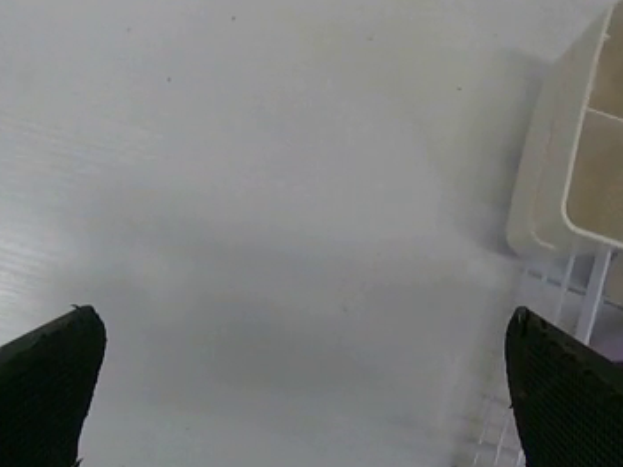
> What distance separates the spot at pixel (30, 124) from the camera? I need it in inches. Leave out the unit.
15.3
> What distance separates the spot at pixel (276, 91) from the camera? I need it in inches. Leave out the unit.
16.9
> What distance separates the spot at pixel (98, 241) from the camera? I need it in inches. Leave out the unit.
15.6
